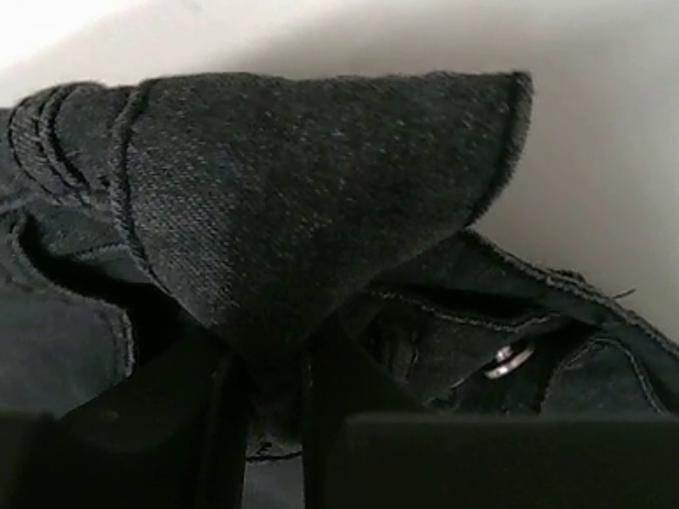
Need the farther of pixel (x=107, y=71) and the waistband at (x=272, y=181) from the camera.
pixel (x=107, y=71)
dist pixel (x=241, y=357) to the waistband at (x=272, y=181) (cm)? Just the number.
2.8
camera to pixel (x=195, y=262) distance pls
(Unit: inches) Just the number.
4.4
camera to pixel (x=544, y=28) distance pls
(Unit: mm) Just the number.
219
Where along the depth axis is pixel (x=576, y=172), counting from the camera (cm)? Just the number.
24.3
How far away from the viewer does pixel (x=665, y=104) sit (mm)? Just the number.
223
